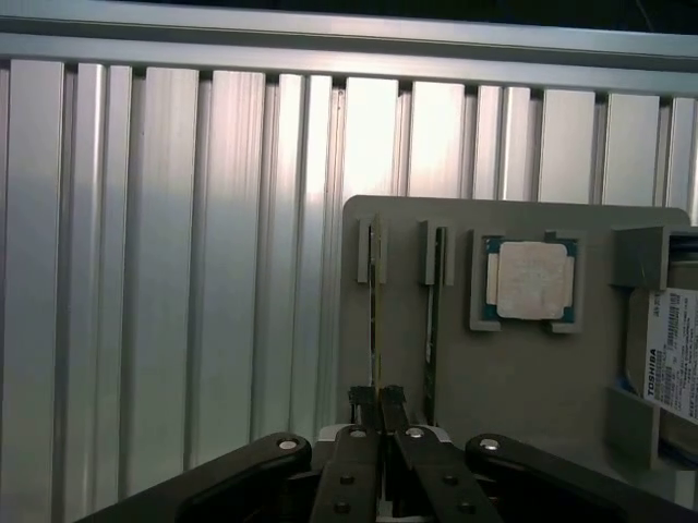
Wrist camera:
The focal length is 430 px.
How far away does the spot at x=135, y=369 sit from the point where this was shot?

25.9 centimetres.

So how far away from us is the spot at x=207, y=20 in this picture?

25.4 centimetres.

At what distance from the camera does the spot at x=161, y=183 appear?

25.7 centimetres.

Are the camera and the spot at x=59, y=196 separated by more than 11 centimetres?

Yes.

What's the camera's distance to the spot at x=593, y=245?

25.3 centimetres.

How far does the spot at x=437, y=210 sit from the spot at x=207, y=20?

17.8 centimetres.

